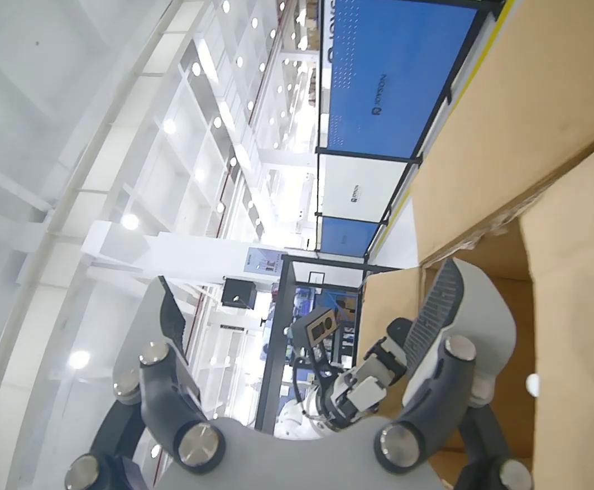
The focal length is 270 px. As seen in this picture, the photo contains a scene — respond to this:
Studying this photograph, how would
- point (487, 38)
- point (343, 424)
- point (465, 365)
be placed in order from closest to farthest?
point (465, 365) → point (343, 424) → point (487, 38)

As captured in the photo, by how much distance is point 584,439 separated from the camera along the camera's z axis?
0.102m

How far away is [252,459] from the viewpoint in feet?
0.193

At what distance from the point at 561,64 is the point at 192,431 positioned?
231mm

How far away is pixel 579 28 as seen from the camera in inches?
4.54

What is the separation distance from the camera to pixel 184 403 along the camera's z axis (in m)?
0.070

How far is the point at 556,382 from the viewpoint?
0.412 ft

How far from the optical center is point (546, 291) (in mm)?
141

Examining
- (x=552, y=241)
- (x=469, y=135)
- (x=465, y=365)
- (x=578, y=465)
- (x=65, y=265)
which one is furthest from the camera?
(x=65, y=265)

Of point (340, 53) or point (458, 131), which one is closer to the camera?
point (458, 131)

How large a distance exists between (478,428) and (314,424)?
1.140 ft

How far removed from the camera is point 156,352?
80 millimetres

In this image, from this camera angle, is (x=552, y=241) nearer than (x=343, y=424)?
Yes

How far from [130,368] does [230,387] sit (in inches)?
254.83

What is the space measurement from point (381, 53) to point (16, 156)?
3.410 metres

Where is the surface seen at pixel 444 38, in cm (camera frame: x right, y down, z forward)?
(106.4, -150.9, 184.1)

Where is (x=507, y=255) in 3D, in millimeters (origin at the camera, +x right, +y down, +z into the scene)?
(227, 13, 273)

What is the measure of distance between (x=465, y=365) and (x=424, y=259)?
0.299 metres

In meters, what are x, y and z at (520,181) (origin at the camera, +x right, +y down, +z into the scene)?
(0.146, -0.041, 0.164)

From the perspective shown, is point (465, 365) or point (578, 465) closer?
point (465, 365)

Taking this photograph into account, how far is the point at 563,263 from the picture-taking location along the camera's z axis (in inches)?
5.09

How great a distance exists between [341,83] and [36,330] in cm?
350.2

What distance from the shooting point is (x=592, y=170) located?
4.46 inches
